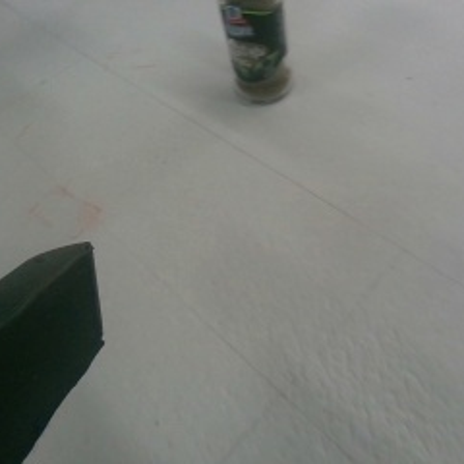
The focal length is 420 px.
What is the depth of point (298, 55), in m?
0.316
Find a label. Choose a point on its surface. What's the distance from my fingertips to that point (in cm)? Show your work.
Where the fingertips would meet: pixel (301, 256), depth ~ 11.2 cm
Label: pixel (256, 31), depth ~ 24.3 cm
Forward = object depth - fingertip depth = 24.3 - 11.2 = 13.1 cm
Right of the fingertips ~ -1.6 cm
Down from the fingertips ~ -12.2 cm
Total distance = sqrt(forward**2 + right**2 + down**2) = sqrt(13.1**2 + (-1.6)**2 + (-12.2)**2) = 18.0 cm
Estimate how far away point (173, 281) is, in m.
0.220
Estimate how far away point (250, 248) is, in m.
0.225
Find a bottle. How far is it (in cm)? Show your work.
Position in the image: (267, 64)
Opposite edges: (231, 53), (286, 46)
Size in the image = sqrt((286 - 231)**2 + (53 - 46)**2) = 55 px
Real size ~ 3.5 cm
Depth = focal length * real size / size in the image = 420 * 3.5 / 55 = 26.7 cm
